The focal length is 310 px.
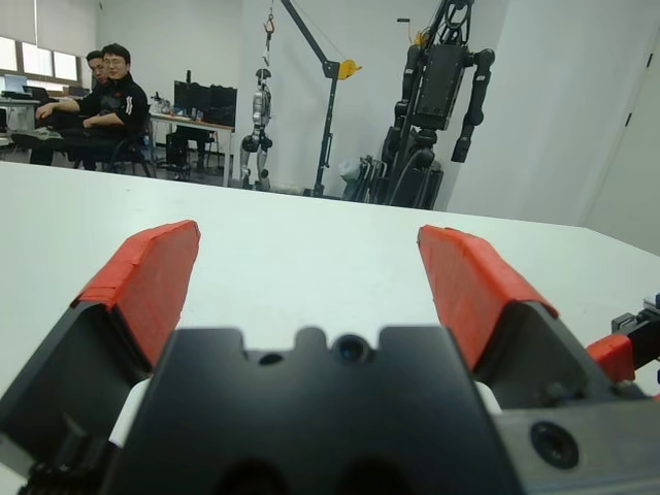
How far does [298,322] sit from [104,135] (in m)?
2.488

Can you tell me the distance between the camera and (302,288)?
1.015 feet

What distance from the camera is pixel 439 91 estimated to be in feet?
4.992

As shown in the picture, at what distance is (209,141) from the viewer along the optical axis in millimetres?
3170

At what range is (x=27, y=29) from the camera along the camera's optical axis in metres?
3.151

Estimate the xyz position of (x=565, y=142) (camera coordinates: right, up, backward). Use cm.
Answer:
(154.8, 71.0, -185.4)

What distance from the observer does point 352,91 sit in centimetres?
279.0

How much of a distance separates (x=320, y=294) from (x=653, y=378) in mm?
303

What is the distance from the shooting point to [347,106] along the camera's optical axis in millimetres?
2837

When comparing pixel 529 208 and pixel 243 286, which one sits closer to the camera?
pixel 243 286

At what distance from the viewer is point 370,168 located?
9.482 ft

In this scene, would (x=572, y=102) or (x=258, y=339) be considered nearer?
(x=258, y=339)

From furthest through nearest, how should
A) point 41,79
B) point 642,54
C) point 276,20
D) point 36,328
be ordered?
1. point 41,79
2. point 276,20
3. point 642,54
4. point 36,328

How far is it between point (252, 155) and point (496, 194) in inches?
71.67

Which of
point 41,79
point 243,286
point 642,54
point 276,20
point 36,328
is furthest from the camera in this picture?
point 41,79

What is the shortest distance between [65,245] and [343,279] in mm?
285

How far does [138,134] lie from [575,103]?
2.834 m

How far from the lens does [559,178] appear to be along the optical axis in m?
1.924

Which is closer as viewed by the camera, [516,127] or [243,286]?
[243,286]

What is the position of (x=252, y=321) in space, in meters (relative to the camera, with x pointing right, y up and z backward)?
(-0.045, -0.047, -0.239)

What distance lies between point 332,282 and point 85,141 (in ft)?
7.831

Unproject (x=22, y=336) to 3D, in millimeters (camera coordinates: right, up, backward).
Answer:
(-173, -46, -183)

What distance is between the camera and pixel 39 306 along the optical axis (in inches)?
8.36
